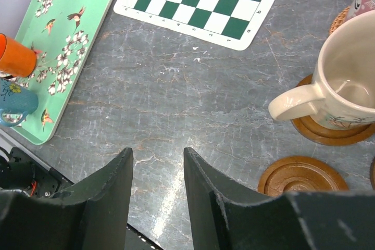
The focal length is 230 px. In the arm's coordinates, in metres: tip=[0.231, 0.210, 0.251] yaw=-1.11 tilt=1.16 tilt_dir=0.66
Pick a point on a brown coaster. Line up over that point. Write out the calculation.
Brown coaster: at (331, 132)
Spot straight below the gripper: (223, 168)
Gap right in the image ≈ 0.148 m
Gap up in the image ≈ 0.042 m
Image right, in the arm's axes = (cos(yaw), sin(yaw)) = (cos(-1.11), sin(-1.11)) = (0.445, -0.896)
Image up, in the arm's axes = (-sin(yaw), cos(yaw)) = (0.896, 0.445)
Move = gap right × image right + gap up × image up = 0.148 × (0.445, -0.896) + 0.042 × (0.896, 0.445) = (0.103, -0.114) m
New position = tip + move = (0.231, 0.210) + (0.103, -0.114) = (0.334, 0.096) m
Length of the move = √(0.103² + (-0.114)²) = 0.154 m
Lined up to begin with (within 0.02 m)? 0.154 ≥ 0.02, so no
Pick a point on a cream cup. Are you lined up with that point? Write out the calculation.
Cream cup: at (347, 83)
Spot straight below the gripper: (223, 168)
Gap right in the image ≈ 0.172 m
Gap up in the image ≈ 0.106 m
Image right, in the arm's axes = (cos(yaw), sin(yaw)) = (cos(-1.11), sin(-1.11)) = (0.445, -0.896)
Image up, in the arm's axes = (-sin(yaw), cos(yaw)) = (0.896, 0.445)
Move = gap right × image right + gap up × image up = 0.172 × (0.445, -0.896) + 0.106 × (0.896, 0.445) = (0.172, -0.107) m
New position = tip + move = (0.231, 0.210) + (0.172, -0.107) = (0.403, 0.103) m
Length of the move = √(0.172² + (-0.107)²) = 0.203 m
Lined up (within 0.02 m)? 0.203 ≥ 0.02, so no
